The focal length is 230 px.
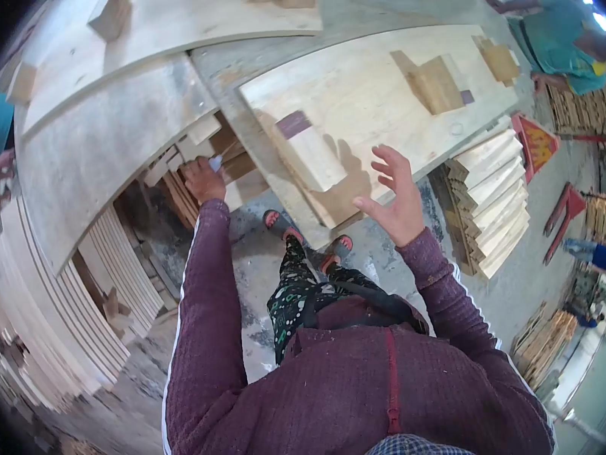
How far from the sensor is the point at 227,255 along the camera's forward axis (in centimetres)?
38.8

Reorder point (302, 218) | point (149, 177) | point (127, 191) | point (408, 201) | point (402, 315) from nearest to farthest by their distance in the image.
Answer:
point (408, 201)
point (402, 315)
point (302, 218)
point (149, 177)
point (127, 191)

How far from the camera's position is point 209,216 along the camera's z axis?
40.4 centimetres

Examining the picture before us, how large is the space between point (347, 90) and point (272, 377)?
439 millimetres

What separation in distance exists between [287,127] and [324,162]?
0.206 feet

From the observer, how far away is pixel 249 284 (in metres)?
1.284

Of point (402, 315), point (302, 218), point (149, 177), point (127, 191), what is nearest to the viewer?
point (402, 315)

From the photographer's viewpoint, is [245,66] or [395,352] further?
[245,66]

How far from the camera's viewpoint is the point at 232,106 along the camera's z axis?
0.347 m

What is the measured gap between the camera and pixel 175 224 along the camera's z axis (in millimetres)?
1117

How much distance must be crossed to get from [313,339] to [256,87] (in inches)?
15.20

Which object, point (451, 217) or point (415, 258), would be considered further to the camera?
point (451, 217)

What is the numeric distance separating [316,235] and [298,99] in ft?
0.795

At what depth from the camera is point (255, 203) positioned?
3.919 ft

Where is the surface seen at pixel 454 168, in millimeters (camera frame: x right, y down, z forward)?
(825, -326, 1052)

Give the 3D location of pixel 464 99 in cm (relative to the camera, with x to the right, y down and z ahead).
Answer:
(28.5, -23.3, 29.7)

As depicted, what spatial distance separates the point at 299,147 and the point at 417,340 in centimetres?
26.8

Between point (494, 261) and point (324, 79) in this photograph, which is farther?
point (494, 261)

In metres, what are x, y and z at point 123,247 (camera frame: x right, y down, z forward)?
(-0.893, 0.096, 0.901)

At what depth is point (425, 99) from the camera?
0.383m

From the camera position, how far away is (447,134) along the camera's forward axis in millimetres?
411

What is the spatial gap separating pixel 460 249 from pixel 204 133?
1.672m

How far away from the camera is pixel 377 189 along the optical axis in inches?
15.83
